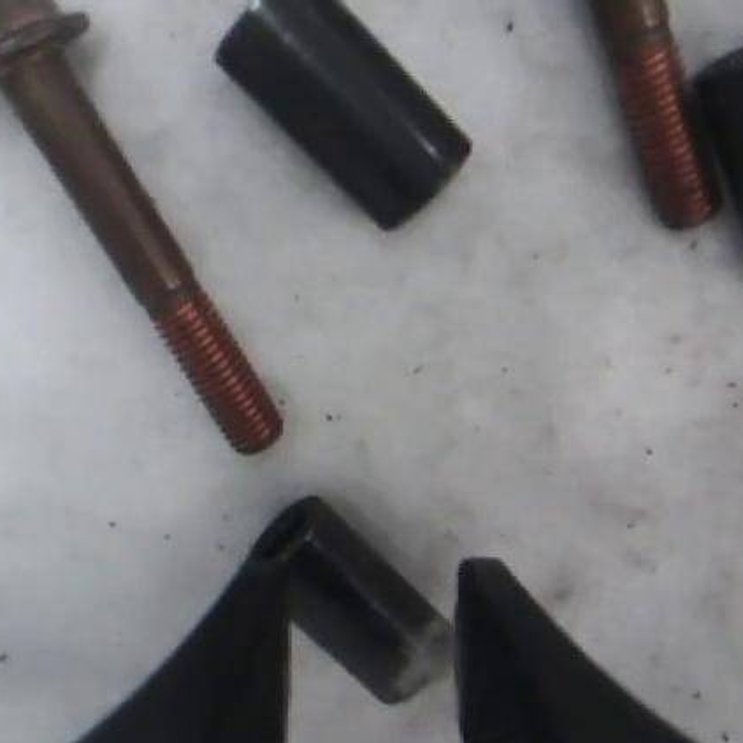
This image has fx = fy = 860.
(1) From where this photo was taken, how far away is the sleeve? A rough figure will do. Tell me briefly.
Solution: Close to 0.14 m.
